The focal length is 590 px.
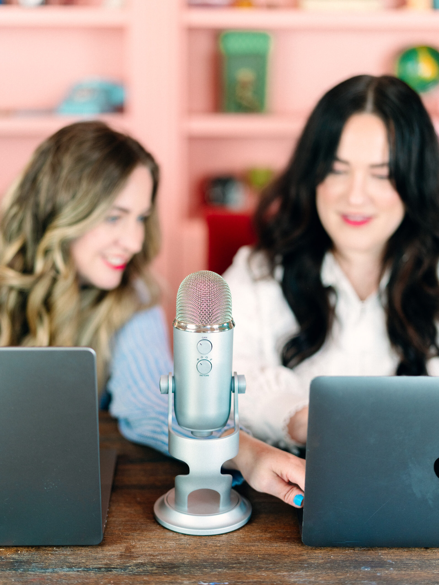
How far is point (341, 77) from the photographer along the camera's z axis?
275 cm

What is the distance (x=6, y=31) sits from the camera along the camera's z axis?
2.62m

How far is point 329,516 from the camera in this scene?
2.48 feet

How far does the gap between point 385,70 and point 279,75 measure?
485 mm

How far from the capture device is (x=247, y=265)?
4.96ft

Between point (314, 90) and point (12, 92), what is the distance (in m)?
1.39

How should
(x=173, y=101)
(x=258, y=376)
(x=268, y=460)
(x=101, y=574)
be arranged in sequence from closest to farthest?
(x=101, y=574)
(x=268, y=460)
(x=258, y=376)
(x=173, y=101)

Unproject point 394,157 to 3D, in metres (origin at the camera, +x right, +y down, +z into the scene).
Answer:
(0.39, -0.30, 1.32)

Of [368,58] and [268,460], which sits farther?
[368,58]

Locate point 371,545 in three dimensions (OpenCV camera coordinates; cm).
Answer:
(20, 33, 77)

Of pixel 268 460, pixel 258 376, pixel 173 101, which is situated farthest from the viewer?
pixel 173 101

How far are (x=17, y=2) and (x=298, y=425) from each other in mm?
2303

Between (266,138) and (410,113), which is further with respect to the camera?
(266,138)

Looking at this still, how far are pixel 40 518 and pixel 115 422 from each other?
17.2 inches

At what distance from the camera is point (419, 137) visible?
1.34 meters

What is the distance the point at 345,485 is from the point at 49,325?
2.88ft

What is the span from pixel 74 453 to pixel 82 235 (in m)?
0.76

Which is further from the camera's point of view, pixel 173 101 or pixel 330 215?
pixel 173 101

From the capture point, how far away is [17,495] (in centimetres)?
74

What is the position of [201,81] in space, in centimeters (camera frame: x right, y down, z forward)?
(-8, -97, 273)

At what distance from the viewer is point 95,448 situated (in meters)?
0.73

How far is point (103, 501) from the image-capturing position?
0.87 m

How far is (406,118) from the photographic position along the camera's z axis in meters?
1.32
